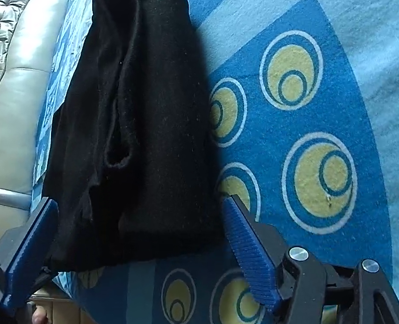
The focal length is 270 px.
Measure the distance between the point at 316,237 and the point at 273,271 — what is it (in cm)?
3.4

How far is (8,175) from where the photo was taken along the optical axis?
3.075ft

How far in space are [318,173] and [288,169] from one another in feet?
0.05

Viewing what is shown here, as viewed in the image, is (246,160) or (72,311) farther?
(72,311)

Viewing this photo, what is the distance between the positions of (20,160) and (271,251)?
1.19m

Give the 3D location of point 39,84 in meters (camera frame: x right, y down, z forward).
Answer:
(-0.754, -0.365, 1.099)

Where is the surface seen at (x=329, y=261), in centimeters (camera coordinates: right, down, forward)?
(5.2, 3.9, 9.3)

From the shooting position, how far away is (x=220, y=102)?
0.16 metres

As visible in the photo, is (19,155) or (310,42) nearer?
(310,42)

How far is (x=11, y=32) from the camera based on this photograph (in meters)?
1.09

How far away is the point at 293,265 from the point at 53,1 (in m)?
1.72

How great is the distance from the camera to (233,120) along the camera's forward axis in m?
0.15

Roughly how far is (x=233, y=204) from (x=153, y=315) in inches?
4.86

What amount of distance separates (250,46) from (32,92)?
1254 millimetres

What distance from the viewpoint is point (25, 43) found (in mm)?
1098

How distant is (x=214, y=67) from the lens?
170mm

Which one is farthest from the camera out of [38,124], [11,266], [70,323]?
[38,124]

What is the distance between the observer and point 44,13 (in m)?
1.18

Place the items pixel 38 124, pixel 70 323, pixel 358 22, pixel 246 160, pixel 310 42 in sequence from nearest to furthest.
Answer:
pixel 358 22 → pixel 310 42 → pixel 246 160 → pixel 70 323 → pixel 38 124

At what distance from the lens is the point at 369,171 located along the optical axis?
8.7 centimetres

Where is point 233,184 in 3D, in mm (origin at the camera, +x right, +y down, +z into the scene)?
(18, 12, 143)

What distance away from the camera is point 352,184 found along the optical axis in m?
0.09

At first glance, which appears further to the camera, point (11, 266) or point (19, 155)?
point (19, 155)
